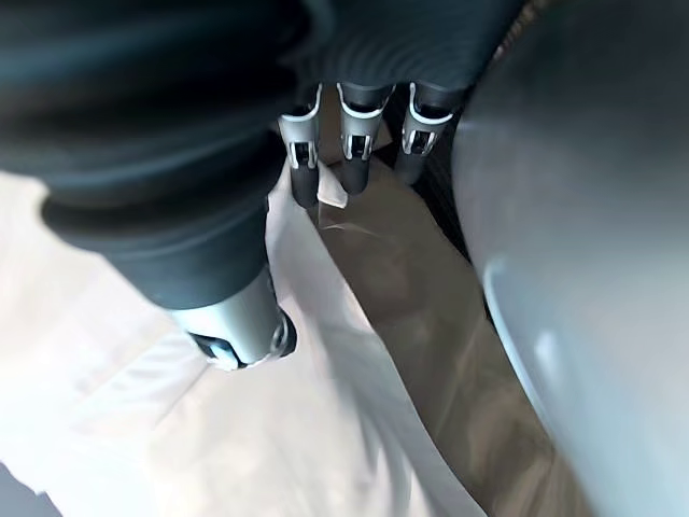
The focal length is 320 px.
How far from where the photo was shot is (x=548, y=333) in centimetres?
7.2

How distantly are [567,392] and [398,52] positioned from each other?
79 millimetres

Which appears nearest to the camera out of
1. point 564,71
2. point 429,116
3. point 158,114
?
point 158,114

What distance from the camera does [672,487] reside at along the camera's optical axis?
5.2 cm

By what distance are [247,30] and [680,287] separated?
7.5 centimetres

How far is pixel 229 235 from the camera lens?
0.071 metres

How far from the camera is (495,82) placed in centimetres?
8.2

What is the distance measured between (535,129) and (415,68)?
0.030 meters

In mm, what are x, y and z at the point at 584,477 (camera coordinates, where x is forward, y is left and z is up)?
(74, -57, -48)

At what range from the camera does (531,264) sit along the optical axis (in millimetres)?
73

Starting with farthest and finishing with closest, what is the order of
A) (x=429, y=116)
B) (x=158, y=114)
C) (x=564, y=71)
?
1. (x=429, y=116)
2. (x=564, y=71)
3. (x=158, y=114)

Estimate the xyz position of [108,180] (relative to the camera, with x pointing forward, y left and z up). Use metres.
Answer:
(0.050, 0.035, 0.014)

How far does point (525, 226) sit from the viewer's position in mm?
74

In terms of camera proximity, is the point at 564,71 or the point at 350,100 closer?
the point at 564,71

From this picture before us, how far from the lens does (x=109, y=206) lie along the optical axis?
55mm

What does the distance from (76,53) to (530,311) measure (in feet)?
0.301

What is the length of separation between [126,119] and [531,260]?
8.0 cm

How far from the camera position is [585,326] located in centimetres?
6.3

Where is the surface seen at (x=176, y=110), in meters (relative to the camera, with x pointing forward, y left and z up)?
(0.045, 0.022, 0.022)

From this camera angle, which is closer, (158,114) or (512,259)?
(158,114)

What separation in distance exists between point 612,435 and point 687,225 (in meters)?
0.041

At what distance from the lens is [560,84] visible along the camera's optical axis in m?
0.068

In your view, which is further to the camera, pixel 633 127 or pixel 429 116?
pixel 429 116
